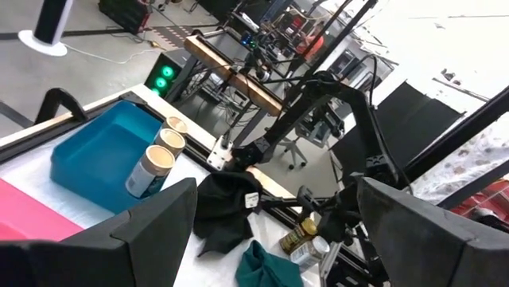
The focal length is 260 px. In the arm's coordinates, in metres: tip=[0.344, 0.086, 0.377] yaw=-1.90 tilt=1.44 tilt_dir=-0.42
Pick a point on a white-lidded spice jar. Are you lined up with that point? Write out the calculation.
White-lidded spice jar: at (154, 164)
Spot straight below the gripper: below the picture
Gap right in the picture ≈ -0.054 m
Gap up in the picture ≈ 0.311 m
Picture right, in the arm's axes = (cos(yaw), sin(yaw)) = (cos(-1.90), sin(-1.90)) = (-0.323, -0.946)
Picture up, in the arm's axes = (-sin(yaw), cos(yaw)) = (0.946, -0.323)
Move = gap right × picture right + gap up × picture up = -0.054 × (-0.323, -0.946) + 0.311 × (0.946, -0.323) = (0.312, -0.049) m
Target = tip + move = (0.344, 0.086) + (0.312, -0.049) = (0.656, 0.037) m
Length of the move = √(0.312² + (-0.049)²) = 0.316 m
Lined up (within 0.02 m)? 0.316 ≥ 0.02, so no
